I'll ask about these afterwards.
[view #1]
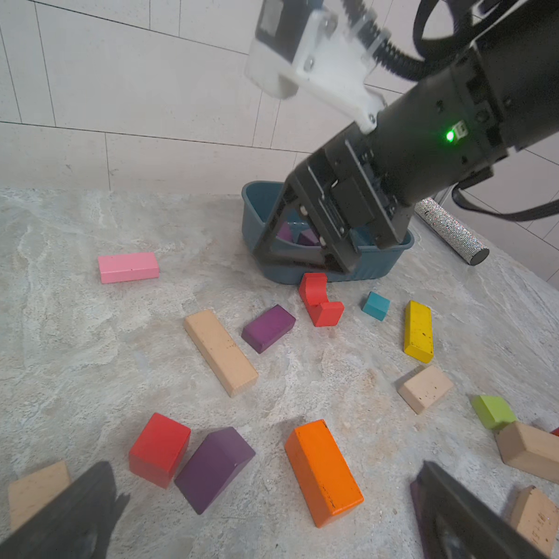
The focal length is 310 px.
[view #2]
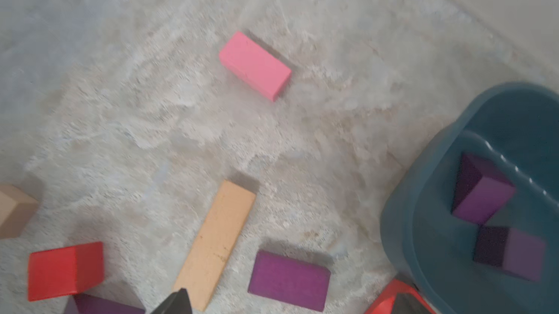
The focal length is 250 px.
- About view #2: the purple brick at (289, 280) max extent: 5.9 centimetres
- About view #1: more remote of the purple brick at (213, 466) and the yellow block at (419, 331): The yellow block
